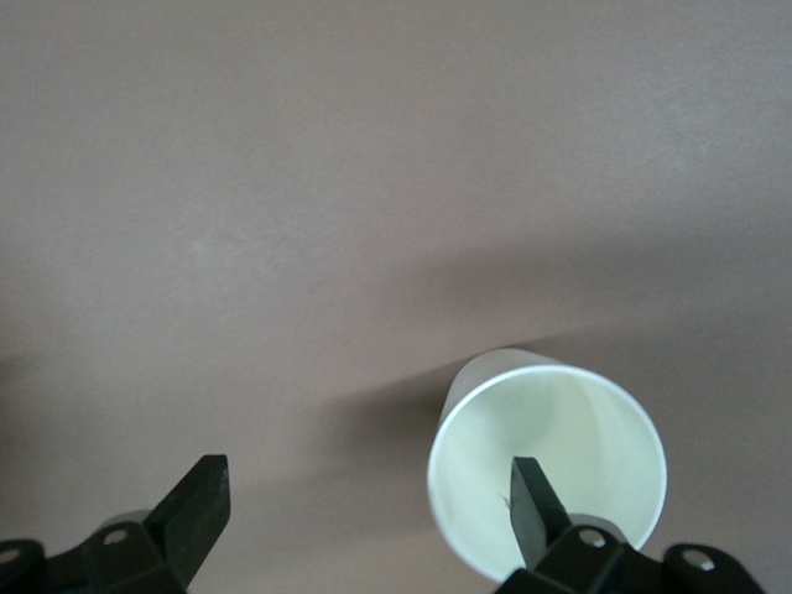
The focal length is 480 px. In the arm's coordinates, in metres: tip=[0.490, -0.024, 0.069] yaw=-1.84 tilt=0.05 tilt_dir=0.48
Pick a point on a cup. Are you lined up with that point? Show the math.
Cup: at (515, 402)
Spot straight below the gripper: (385, 419)
Gap right in the image ~ 0.064 m
Gap up in the image ~ 0.008 m
Image right, in the arm's axes = (cos(yaw), sin(yaw)) = (cos(-1.84), sin(-1.84)) = (-0.266, -0.964)
Image up, in the arm's axes = (-sin(yaw), cos(yaw)) = (0.964, -0.266)
Move = gap right * image right + gap up * image up = 0.064 * (-0.266, -0.964) + 0.008 * (0.964, -0.266) = (-0.009, -0.064) m
Target = tip + move = (0.490, -0.024) + (-0.009, -0.064) = (0.481, -0.088) m
Distance to move = sqrt((-0.009)**2 + (-0.064)**2) = 0.065 m
Lined up (within 0.02 m)? 0.065 >= 0.02, so no
